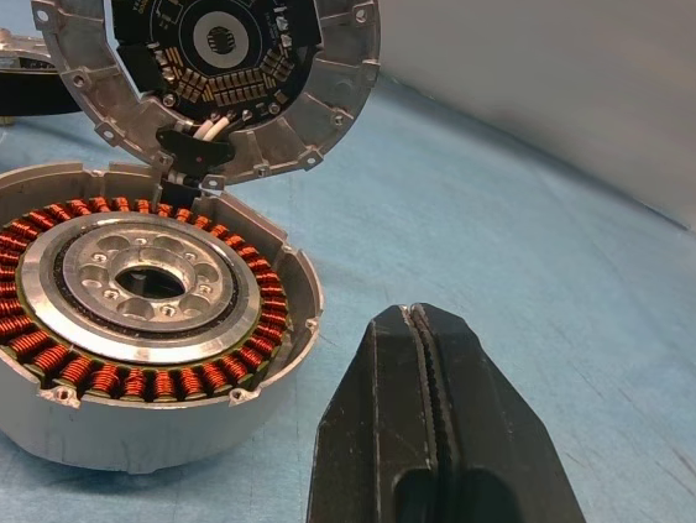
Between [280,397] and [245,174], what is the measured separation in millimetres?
74

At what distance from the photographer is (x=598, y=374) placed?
267 millimetres

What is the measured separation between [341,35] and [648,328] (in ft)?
1.051

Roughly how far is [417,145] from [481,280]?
0.180m

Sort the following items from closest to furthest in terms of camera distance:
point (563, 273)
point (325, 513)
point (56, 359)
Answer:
point (325, 513)
point (56, 359)
point (563, 273)

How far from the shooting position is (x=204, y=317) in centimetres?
13.7

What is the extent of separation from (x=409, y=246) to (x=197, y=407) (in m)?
0.190

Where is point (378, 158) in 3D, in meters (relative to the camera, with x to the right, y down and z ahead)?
(0.023, -0.077, 0.369)

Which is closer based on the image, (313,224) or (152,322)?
(152,322)

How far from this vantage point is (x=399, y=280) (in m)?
0.252

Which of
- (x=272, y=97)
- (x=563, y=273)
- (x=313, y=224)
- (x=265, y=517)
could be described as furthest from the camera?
(x=563, y=273)

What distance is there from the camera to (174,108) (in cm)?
15.4

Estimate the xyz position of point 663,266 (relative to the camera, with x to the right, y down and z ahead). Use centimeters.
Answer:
(31.6, 0.5, 48.6)

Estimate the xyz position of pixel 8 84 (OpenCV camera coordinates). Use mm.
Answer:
(-126, -66, 182)

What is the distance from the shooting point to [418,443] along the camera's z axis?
0.206 ft

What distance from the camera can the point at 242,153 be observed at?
16.1 centimetres

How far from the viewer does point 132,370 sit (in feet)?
0.380

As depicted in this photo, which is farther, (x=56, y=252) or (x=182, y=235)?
(x=182, y=235)

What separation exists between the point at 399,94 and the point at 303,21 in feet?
1.387

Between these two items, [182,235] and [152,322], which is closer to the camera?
[152,322]

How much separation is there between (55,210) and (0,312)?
1.62 inches

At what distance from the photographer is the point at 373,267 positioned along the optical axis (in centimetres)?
25.0

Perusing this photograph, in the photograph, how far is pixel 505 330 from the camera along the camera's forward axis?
0.259 meters
